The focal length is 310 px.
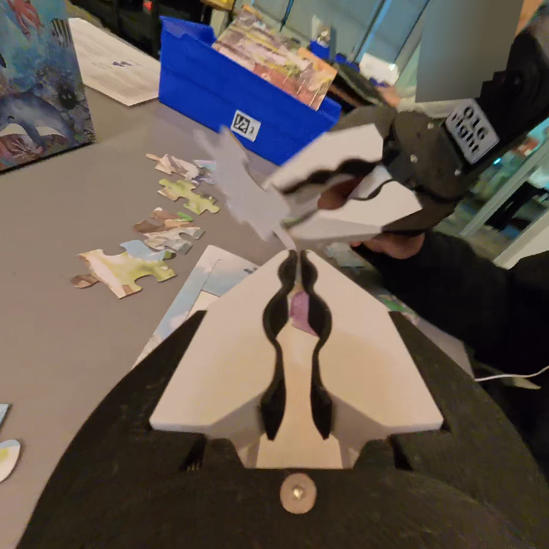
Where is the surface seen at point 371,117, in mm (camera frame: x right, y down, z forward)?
(68, -106, 205)

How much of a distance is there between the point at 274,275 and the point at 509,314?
1.195ft

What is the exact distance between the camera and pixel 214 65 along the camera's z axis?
0.446 meters

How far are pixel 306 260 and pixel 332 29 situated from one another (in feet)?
7.531

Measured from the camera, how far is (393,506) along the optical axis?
1.79 inches

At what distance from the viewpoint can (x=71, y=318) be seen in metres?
0.188

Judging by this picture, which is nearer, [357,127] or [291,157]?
[357,127]

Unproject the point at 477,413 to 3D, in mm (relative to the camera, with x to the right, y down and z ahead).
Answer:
(45, 30, 61)

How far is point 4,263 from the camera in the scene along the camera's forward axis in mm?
198

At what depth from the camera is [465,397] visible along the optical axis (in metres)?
0.065

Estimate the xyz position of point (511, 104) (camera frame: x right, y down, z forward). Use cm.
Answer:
(13.9, -9.9, 16.8)

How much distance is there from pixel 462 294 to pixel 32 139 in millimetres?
430

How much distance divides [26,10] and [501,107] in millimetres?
334

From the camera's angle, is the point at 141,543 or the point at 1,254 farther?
the point at 1,254

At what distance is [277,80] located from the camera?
594 mm

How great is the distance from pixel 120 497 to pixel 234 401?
0.98 inches

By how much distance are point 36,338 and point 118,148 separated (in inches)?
9.62

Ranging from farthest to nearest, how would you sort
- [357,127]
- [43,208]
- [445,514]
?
[43,208] → [357,127] → [445,514]

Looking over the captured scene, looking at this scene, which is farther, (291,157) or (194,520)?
(291,157)

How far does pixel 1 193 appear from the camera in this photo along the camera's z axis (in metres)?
0.238

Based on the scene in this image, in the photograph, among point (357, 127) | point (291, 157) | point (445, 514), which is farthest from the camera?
point (291, 157)

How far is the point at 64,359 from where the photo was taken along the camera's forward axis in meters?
0.170

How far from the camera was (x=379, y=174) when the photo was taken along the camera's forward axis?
217 millimetres
